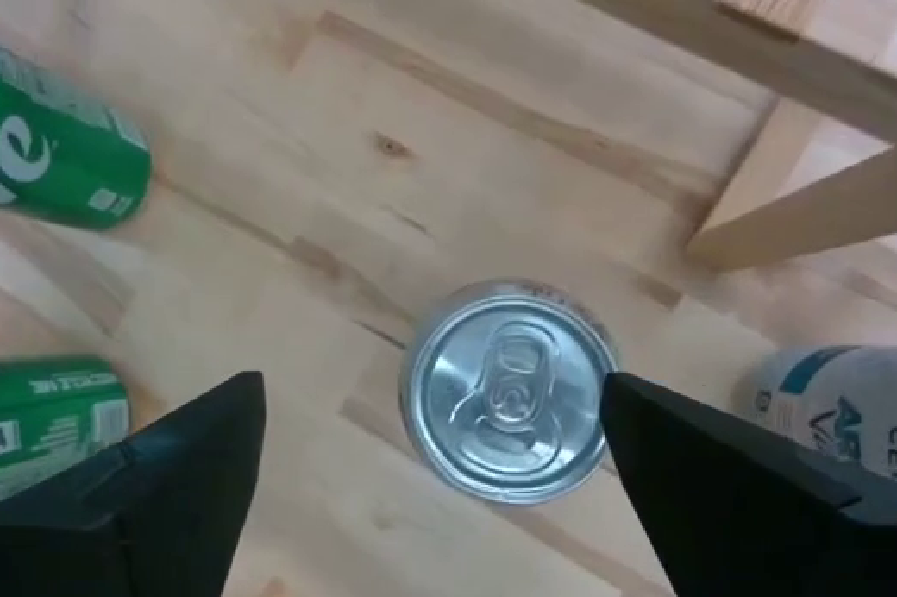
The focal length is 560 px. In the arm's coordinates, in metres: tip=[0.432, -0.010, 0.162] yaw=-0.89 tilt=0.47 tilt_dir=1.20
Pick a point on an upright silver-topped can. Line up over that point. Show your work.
Upright silver-topped can: at (511, 395)
Spot straight below the gripper: (472, 383)
Gap right in the image ~ 0.010 m
Gap up in the image ~ -0.003 m
Image right, in the arm's axes = (cos(yaw), sin(yaw)) = (cos(-0.89), sin(-0.89)) = (0.629, -0.777)
Image up, in the arm's axes = (-sin(yaw), cos(yaw)) = (0.777, 0.629)
Move = gap right * image right + gap up * image up = 0.010 * (0.629, -0.777) + (-0.003) * (0.777, 0.629) = (0.004, -0.010) m
Goal = tip + move = (0.432, -0.010) + (0.004, -0.010) = (0.436, -0.020) m
Distance to move = sqrt(0.004**2 + (-0.010)**2) = 0.011 m
Lined up before the move (within 0.02 m)? 0.011 < 0.02, so yes
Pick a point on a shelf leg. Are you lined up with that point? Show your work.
Shelf leg: at (813, 206)
Spot straight below the gripper: (472, 383)
Gap right in the image ~ 0.094 m
Gap up in the image ~ 0.050 m
Image right, in the arm's axes = (cos(yaw), sin(yaw)) = (cos(-0.89), sin(-0.89)) = (0.629, -0.777)
Image up, in the arm's axes = (-sin(yaw), cos(yaw)) = (0.777, 0.629)
Move = gap right * image right + gap up * image up = 0.094 * (0.629, -0.777) + 0.050 * (0.777, 0.629) = (0.098, -0.042) m
Goal = tip + move = (0.432, -0.010) + (0.098, -0.042) = (0.530, -0.052) m
Distance to move = sqrt(0.098**2 + (-0.042)**2) = 0.107 m
Lined up (within 0.02 m)? 0.107 >= 0.02, so no
